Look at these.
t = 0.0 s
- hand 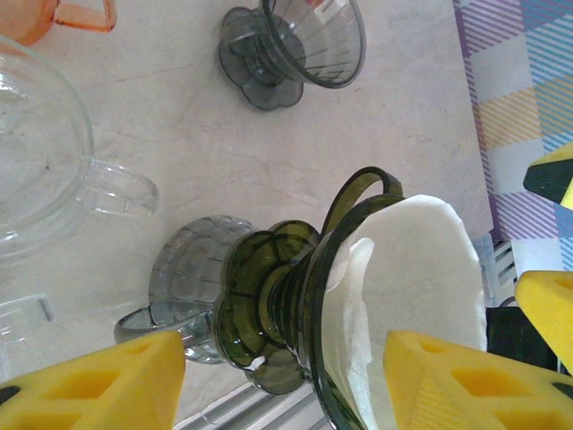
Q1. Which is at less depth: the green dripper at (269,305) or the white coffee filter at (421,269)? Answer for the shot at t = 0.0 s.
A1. white coffee filter

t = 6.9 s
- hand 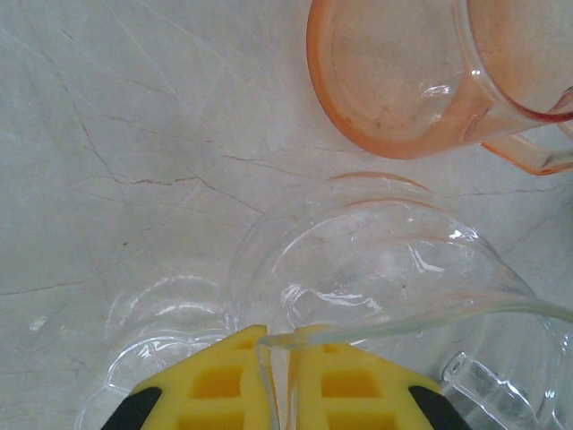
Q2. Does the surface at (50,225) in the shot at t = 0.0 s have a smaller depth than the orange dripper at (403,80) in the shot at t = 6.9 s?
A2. Nope.

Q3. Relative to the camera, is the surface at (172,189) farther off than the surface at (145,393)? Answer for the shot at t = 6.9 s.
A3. Yep.

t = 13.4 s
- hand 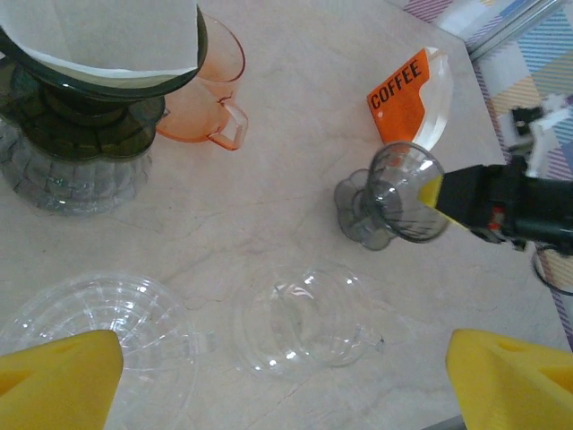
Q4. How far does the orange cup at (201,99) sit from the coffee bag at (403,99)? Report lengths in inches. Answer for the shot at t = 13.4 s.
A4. 10.8

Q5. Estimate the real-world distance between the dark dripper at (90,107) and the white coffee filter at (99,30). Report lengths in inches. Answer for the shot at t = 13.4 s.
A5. 2.2

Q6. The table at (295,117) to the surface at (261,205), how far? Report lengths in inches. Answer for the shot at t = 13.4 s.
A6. 5.5

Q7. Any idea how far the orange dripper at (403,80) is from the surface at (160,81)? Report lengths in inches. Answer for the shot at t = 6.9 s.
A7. 4.8

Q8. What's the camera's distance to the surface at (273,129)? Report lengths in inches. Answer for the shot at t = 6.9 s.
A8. 6.7

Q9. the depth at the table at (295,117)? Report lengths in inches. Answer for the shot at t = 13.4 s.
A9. 17.6

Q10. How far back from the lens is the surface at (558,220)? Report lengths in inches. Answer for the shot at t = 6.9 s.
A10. 9.2

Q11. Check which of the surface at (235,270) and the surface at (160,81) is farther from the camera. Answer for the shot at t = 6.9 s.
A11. surface at (235,270)

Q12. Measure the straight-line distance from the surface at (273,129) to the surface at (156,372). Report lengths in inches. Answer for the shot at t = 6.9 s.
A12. 5.3

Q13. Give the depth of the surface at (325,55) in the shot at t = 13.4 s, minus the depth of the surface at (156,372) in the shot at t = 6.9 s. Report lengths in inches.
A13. 13.6

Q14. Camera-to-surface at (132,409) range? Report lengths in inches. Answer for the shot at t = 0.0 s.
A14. 2.5

